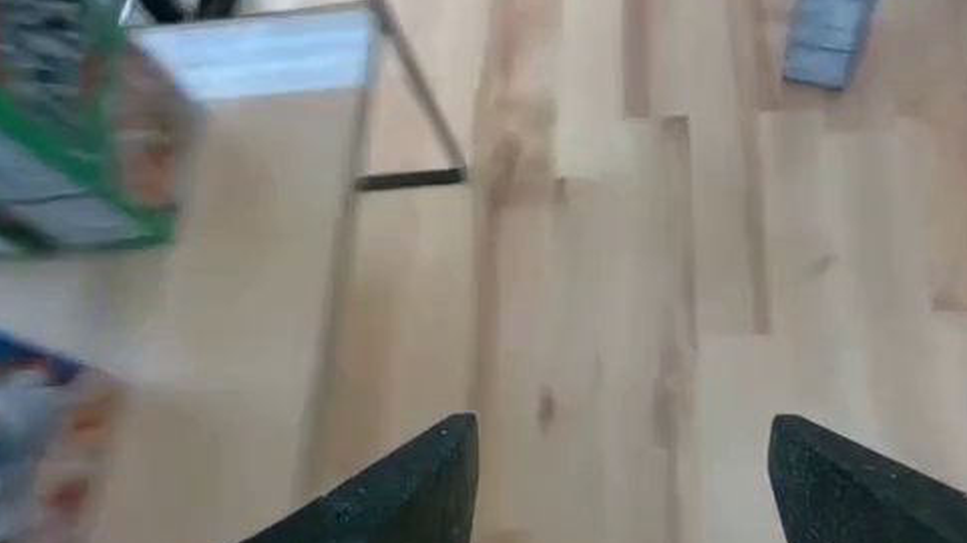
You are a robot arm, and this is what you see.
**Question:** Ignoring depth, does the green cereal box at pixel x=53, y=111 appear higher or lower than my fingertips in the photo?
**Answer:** Higher.

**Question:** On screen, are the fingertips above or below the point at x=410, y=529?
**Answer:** Above.

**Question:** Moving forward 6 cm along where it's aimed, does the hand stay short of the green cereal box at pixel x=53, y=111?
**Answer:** Yep.

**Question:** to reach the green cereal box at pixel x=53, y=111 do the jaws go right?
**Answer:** Nope.

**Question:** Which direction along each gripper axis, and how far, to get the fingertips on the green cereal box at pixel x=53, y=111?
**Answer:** 18.3 cm to the left, 5.0 cm up, 13.0 cm forward.

